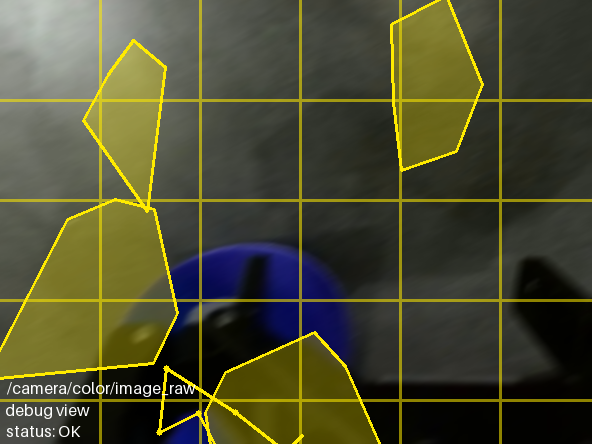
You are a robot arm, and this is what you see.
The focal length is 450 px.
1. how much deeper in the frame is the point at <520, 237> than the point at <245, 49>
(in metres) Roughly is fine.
0.05
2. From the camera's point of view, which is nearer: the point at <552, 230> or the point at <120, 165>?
point at <120, 165>
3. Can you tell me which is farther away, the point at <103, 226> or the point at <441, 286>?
point at <441, 286>
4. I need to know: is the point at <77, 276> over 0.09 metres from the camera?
Yes.
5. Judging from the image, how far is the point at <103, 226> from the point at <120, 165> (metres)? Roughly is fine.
0.03
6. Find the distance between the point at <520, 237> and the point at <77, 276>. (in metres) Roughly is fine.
0.19
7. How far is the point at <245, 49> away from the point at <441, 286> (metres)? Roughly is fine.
0.13
